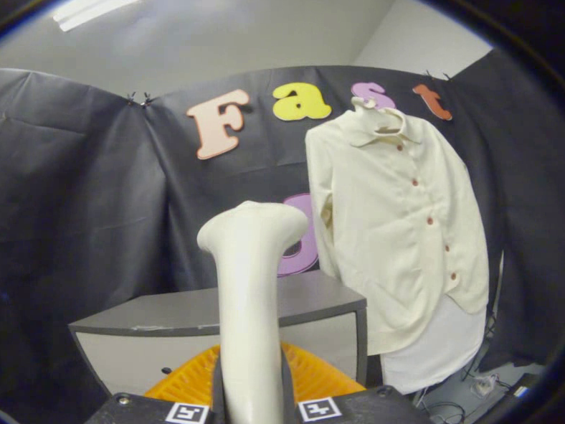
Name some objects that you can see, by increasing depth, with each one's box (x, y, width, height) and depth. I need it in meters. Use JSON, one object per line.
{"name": "white cloth", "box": [305, 108, 184, 247], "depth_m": 0.418}
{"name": "yellow foam letter", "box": [272, 82, 60, 39], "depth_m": 0.775}

